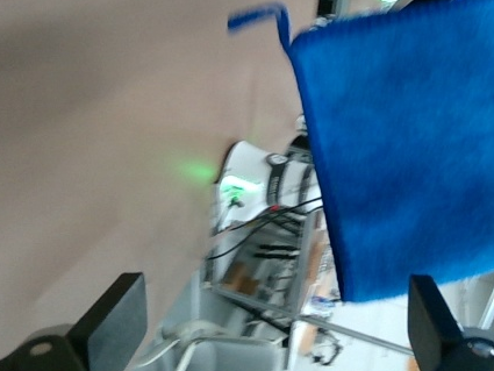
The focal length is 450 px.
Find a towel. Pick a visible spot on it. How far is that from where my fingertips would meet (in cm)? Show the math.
Where the fingertips would meet: at (277, 302), depth ≈ 16.4 cm
Towel: at (448, 152), depth ≈ 21.4 cm
Forward = object depth - fingertip depth = 21.4 - 16.4 = 5.0 cm
Right of the fingertips ≈ 7.8 cm
Down from the fingertips ≈ -5.2 cm
Total distance = √(forward² + right² + down²) = √(5.0² + 7.8² + (-5.2)²) = 10.6 cm
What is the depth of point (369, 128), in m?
0.22
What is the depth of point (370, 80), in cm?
23.2
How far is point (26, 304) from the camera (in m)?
0.54
